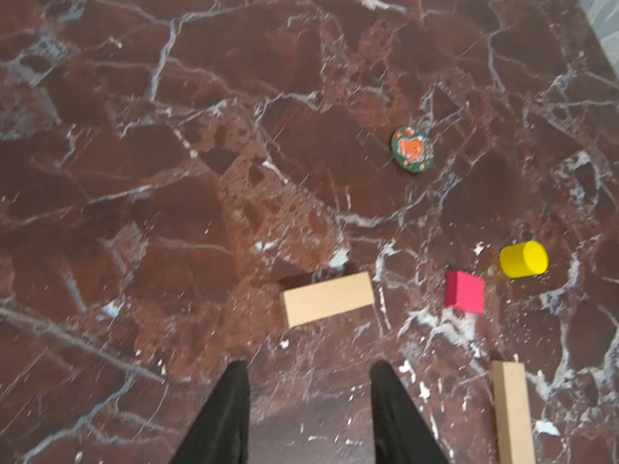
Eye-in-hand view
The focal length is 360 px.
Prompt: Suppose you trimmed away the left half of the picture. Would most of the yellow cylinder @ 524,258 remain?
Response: yes

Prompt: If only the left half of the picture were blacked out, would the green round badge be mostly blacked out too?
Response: no

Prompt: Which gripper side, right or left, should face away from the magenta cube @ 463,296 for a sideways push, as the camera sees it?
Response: left

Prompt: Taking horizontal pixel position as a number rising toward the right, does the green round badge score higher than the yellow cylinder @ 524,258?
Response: no

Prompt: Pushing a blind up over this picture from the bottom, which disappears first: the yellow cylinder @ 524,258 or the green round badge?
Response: the yellow cylinder

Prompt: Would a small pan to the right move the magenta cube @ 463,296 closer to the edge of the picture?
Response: no

